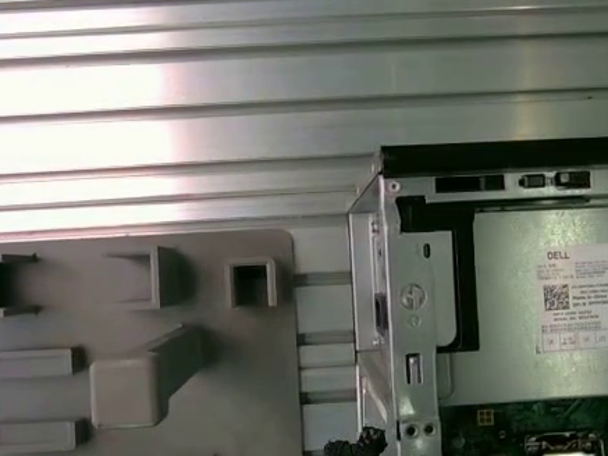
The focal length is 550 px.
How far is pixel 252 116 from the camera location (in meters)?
0.381

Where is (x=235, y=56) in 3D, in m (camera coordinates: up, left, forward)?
(0.118, 0.047, 0.384)

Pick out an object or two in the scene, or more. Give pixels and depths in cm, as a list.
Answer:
- fixture (124, 314): 36.5 cm

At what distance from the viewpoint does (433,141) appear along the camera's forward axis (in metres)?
0.380

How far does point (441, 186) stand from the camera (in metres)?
0.209

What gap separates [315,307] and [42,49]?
258 mm

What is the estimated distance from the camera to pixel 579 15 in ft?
1.268

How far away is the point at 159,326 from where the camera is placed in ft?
1.196

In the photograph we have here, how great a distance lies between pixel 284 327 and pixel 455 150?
197 mm

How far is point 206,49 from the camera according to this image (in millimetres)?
385

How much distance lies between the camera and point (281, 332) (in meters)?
0.365

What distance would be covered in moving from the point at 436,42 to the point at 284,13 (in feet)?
0.350

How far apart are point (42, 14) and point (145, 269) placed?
191 millimetres

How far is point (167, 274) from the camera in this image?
13.61 inches

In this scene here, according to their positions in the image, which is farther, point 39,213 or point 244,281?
point 39,213

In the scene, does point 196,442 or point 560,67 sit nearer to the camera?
point 196,442

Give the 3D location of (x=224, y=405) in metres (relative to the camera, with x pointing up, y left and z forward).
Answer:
(-0.117, 0.052, 0.361)
